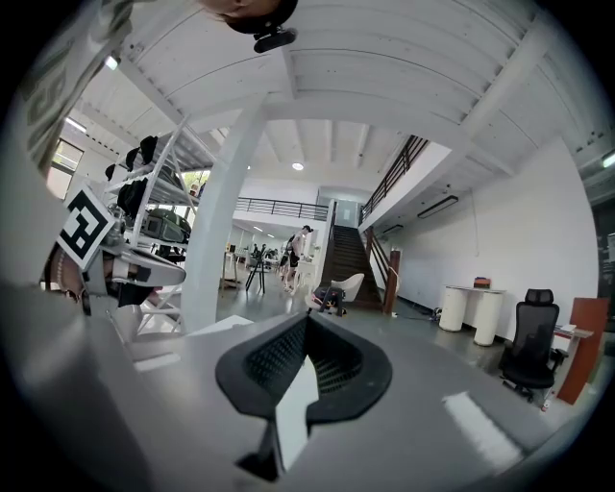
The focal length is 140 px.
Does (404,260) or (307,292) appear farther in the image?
(404,260)

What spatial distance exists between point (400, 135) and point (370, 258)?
189.47 inches

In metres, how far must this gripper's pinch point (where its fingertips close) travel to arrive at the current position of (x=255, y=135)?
1.756

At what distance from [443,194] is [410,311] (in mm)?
2668

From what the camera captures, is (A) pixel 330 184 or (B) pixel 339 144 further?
(A) pixel 330 184

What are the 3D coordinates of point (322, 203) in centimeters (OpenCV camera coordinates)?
(54.4, -196.8, 719.5)

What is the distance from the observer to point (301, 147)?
5852 millimetres

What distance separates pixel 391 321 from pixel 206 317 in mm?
2668

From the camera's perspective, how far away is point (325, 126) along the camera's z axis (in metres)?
4.652

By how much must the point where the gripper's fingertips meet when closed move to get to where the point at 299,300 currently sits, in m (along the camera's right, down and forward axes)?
(-0.238, 1.108, 2.638)

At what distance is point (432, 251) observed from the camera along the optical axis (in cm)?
296.4

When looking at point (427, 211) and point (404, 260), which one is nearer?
point (427, 211)

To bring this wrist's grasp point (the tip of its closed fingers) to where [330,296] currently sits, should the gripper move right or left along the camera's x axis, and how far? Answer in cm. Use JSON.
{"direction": "right", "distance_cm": 15.8}

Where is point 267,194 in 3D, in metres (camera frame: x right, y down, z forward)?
(-2.218, -2.384, 6.915)

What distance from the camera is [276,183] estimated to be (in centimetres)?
696.2

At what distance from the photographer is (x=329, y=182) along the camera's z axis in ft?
22.511

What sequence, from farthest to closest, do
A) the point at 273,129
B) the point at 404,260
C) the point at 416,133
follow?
the point at 273,129, the point at 404,260, the point at 416,133

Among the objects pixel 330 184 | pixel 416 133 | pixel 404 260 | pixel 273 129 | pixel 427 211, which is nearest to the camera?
pixel 416 133

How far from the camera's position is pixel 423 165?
71.23 inches

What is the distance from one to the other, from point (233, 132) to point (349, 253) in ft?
14.422

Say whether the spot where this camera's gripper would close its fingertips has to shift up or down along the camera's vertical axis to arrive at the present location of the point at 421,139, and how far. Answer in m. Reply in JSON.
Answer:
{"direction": "up", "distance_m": 1.987}

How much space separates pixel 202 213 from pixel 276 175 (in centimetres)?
684.1

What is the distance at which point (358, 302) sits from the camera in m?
2.889

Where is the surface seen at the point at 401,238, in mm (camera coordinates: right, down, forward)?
(3145, -108, 4615)

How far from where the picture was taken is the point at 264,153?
6.416 meters

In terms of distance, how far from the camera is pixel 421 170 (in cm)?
188.8

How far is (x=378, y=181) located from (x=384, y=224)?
128.03 inches
